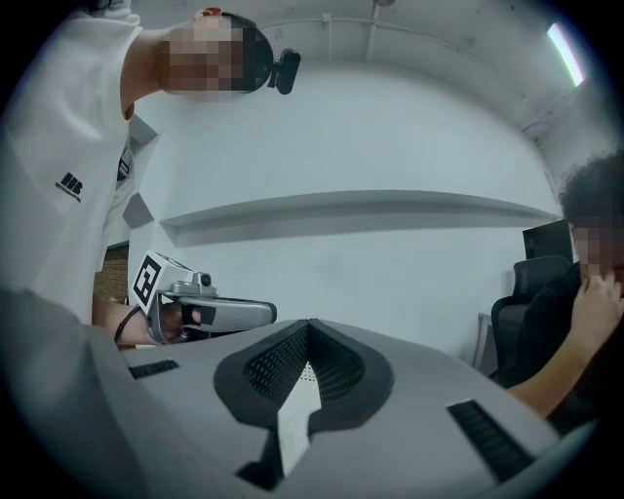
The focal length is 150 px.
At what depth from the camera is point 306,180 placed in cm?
61.3

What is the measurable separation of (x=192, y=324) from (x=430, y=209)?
3.531 feet

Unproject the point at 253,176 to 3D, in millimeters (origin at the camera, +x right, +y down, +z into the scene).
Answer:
(-273, -336, 634)

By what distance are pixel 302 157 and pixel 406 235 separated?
66.2 centimetres

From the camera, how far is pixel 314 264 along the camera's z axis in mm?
713

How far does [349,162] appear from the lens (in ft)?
2.03

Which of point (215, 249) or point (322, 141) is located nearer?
point (322, 141)

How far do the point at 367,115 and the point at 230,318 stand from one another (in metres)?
1.10

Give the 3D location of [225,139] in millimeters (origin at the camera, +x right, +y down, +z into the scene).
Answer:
(-502, -639, 687)

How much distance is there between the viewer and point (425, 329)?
2.039 feet

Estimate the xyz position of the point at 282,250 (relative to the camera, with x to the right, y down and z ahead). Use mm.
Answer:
(-143, 15, 733)

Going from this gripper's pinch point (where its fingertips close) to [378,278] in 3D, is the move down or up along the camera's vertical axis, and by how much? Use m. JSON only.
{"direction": "down", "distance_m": 0.097}

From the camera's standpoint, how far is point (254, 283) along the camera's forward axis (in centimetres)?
71.6

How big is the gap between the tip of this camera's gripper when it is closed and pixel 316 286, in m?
0.60

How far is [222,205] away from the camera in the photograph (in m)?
0.62

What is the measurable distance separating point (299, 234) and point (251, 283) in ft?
1.16

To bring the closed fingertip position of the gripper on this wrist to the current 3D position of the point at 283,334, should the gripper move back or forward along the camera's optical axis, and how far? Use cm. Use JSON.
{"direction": "back", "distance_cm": 2.7}

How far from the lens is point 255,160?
2.132ft

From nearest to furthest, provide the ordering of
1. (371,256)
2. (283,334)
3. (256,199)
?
(283,334) → (256,199) → (371,256)

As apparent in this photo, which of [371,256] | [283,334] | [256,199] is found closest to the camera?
[283,334]

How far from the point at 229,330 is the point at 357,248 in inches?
26.71

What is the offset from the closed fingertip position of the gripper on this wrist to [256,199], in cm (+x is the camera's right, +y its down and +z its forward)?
(-23.0, -26.8, 50.7)

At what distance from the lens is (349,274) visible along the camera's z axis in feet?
2.28

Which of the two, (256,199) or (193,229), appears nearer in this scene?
(256,199)

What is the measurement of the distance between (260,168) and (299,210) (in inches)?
11.25

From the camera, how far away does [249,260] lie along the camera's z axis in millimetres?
736
